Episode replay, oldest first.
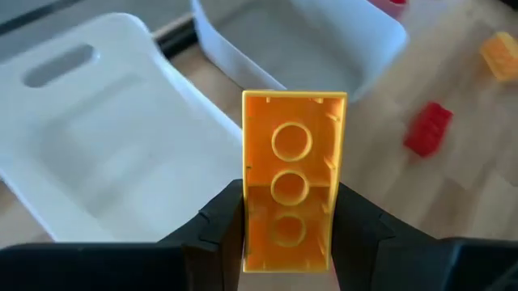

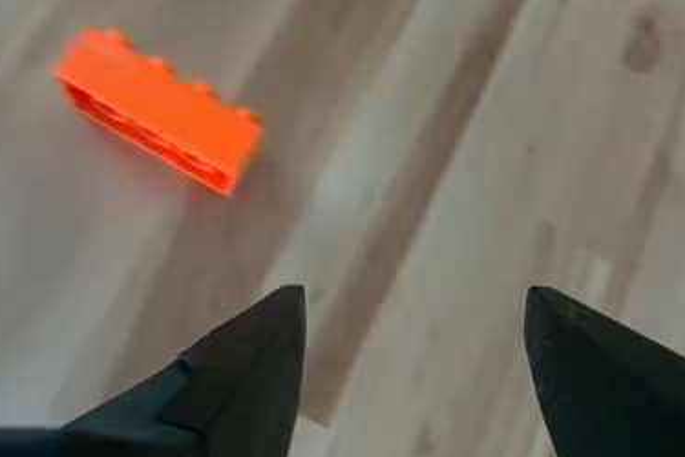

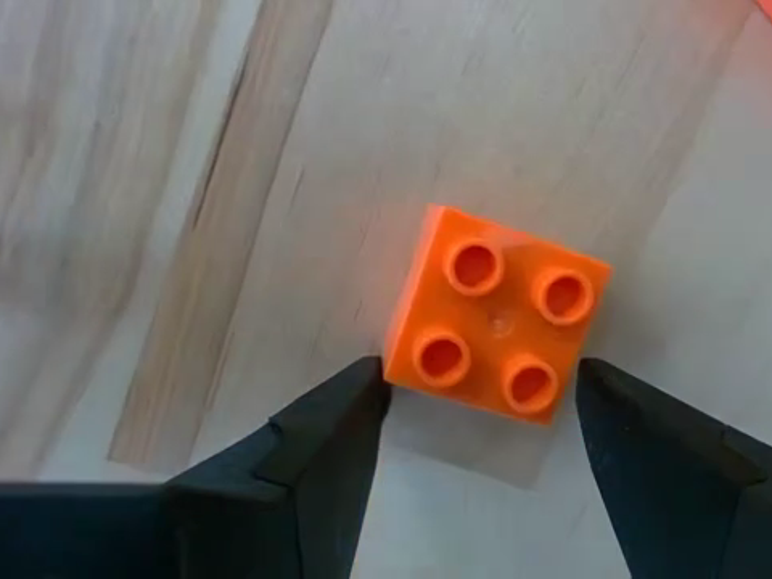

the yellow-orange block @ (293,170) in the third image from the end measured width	3.1 centimeters
